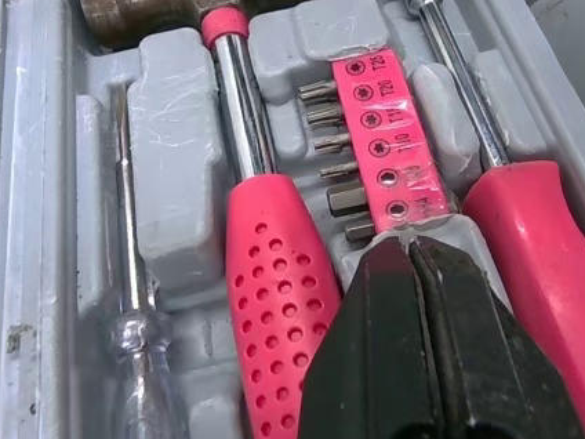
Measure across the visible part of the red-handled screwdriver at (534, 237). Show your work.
Real size ≈ 1.7 cm
Edges: (495, 259), (572, 218)
Apparent size = √((572 − 495)² + (259 − 218)²) = 87 px
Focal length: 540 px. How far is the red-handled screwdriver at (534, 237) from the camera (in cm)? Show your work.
Depth = focal length × real size ÷ apparent size = 540 × 1.7 ÷ 87 = 10.6 cm
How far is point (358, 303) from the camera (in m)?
0.078
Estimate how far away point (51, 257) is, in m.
0.104
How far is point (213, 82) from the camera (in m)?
0.131
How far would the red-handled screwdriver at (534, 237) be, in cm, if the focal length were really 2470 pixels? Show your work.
Depth = focal length × real size ÷ apparent size = 2470 × 1.7 ÷ 87 = 48.3 cm
